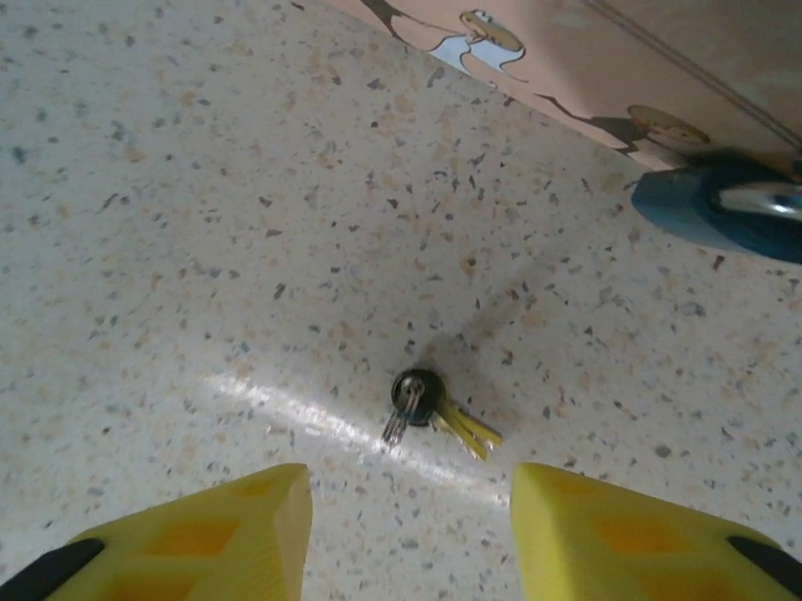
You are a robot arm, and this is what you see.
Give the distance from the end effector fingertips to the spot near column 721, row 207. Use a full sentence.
The separation between the fingertips and the spot near column 721, row 207 measures 0.071 m.
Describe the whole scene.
Two yellow gripper fingers reach in from the bottom over a pale, speckled surface with a bright streak of reflected light. A small dark round item with silver and yellowish key-like pieces lies just ahead of them. At the upper right are a blue object with a shiny metallic part and a pinkish patterned item.
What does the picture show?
A small cluster of what look like keys with a dark round piece lies on a speckled pale surface in front of a yellow gripper.
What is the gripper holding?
The gripper isn't holding anything; its fingers are open.
